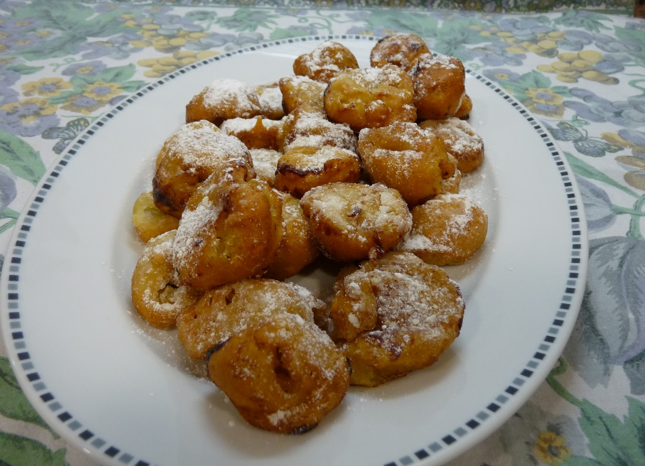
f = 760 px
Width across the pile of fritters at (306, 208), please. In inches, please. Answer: 6.5
